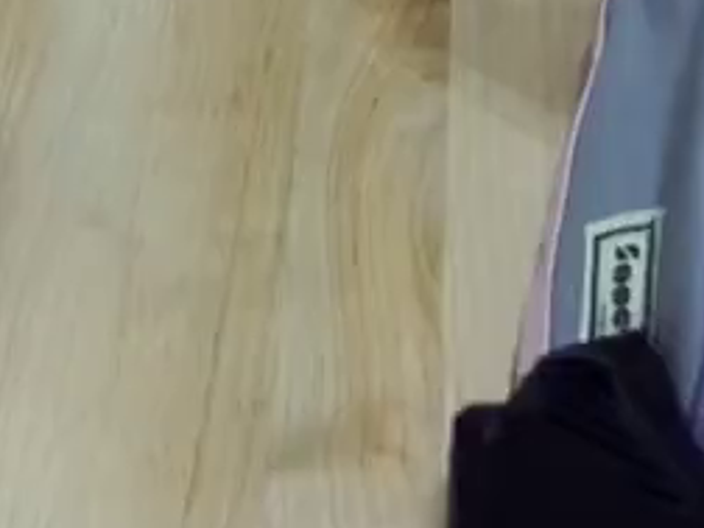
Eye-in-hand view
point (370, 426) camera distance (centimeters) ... 26.9
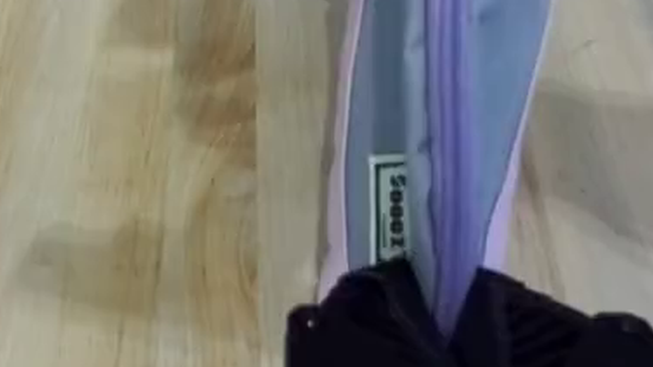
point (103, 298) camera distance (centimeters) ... 28.1
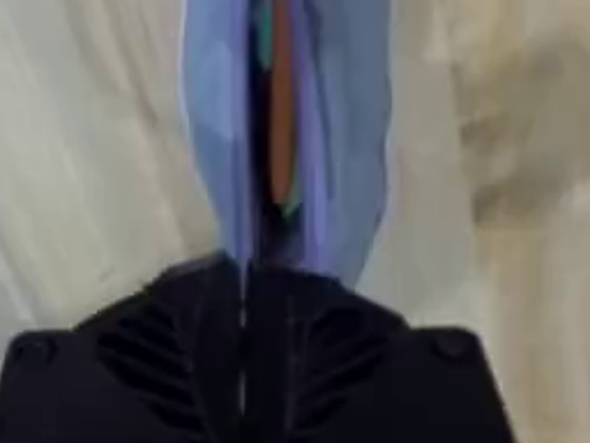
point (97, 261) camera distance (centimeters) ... 41.1
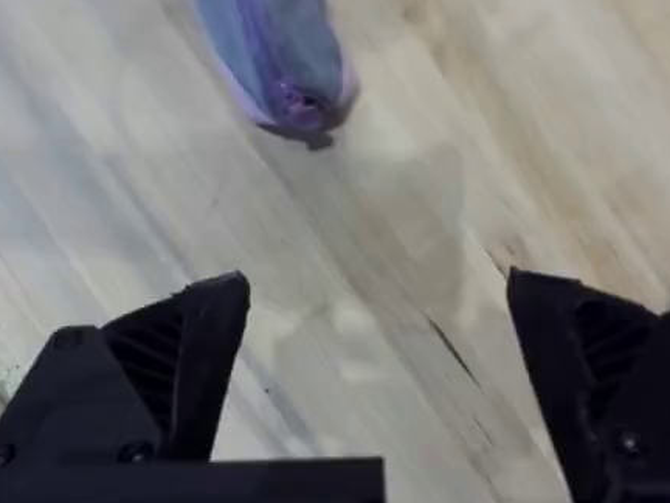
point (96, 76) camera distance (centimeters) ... 39.3
